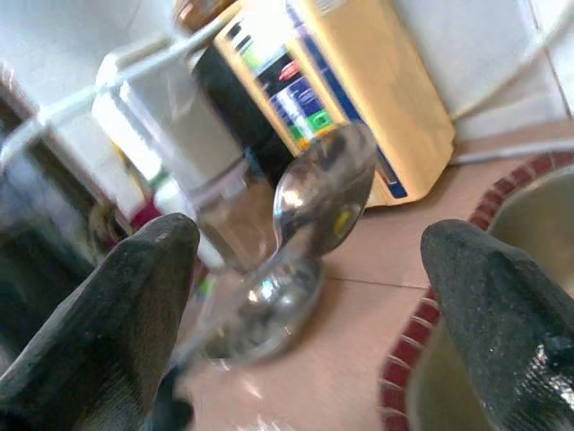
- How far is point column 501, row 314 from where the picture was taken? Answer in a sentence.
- The scene depth at point column 501, row 314 is 66 millimeters.
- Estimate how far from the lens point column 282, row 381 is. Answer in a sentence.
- The image puts point column 282, row 381 at a depth of 316 millimeters.
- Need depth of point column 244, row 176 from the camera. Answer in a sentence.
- The camera is separated from point column 244, row 176 by 506 millimeters.
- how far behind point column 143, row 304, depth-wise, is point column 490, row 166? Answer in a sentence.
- The depth of point column 490, row 166 exceeds that of point column 143, row 304 by 330 millimeters.
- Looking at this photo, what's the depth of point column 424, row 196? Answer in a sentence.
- From the viewpoint of this photo, point column 424, row 196 is 387 millimeters away.
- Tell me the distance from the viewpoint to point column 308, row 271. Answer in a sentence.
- Point column 308, row 271 lies at roughly 400 millimeters from the camera.
